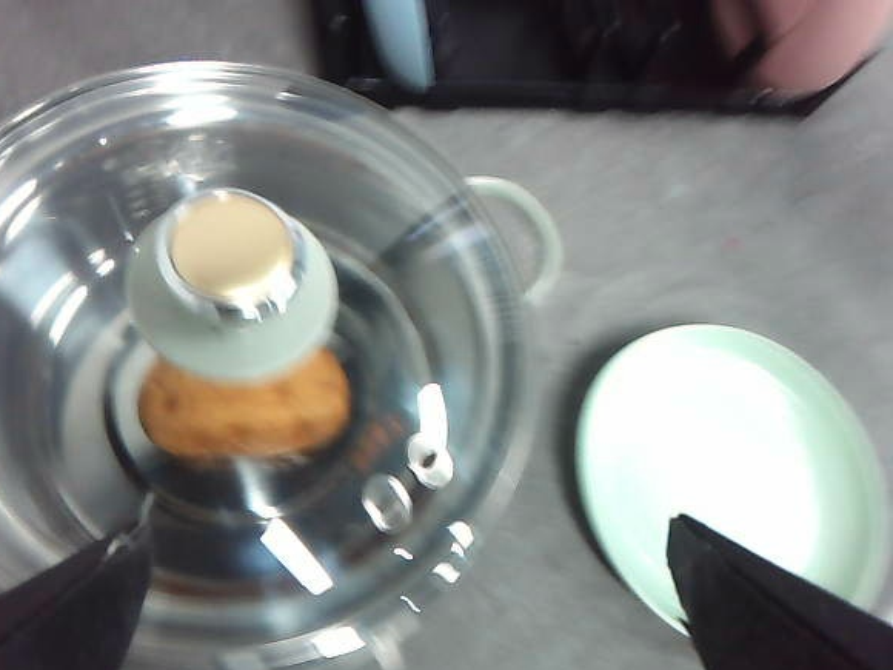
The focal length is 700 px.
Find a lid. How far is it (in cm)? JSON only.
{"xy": [237, 522], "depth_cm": 34.7}
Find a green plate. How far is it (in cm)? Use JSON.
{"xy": [705, 422], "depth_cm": 45.9}
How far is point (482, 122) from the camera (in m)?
0.511
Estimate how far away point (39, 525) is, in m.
0.260
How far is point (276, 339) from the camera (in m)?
0.244
